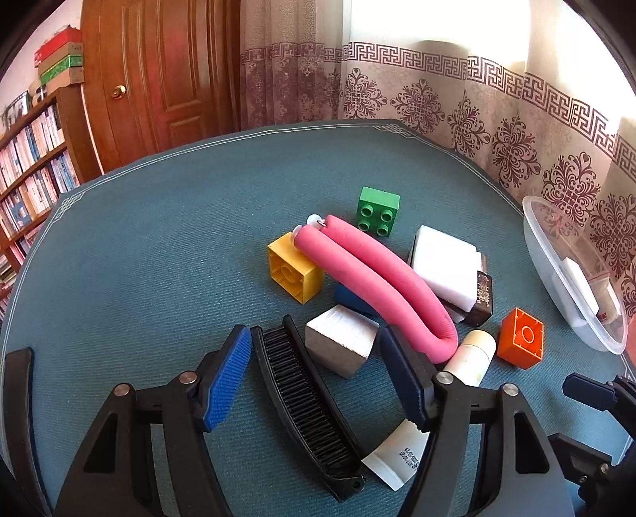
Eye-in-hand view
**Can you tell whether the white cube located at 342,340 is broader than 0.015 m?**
yes

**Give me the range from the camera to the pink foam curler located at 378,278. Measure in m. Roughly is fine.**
0.12 m

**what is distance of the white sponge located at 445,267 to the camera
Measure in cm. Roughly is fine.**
14 cm

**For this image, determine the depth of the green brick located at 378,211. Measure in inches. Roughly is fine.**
7 in

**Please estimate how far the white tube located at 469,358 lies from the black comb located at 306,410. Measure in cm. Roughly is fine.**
9 cm

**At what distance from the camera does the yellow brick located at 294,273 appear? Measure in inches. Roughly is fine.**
6 in

